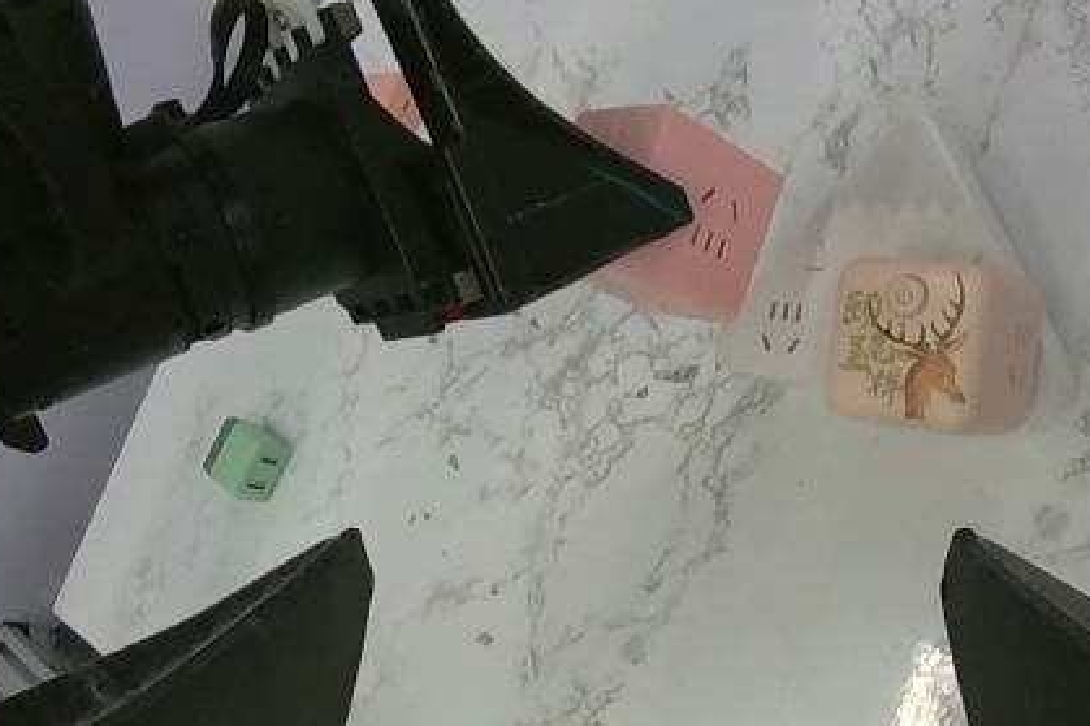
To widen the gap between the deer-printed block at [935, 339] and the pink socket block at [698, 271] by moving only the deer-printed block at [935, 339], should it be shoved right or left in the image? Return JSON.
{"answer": "right"}
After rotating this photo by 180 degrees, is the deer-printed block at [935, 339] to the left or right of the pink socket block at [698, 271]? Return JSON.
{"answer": "left"}
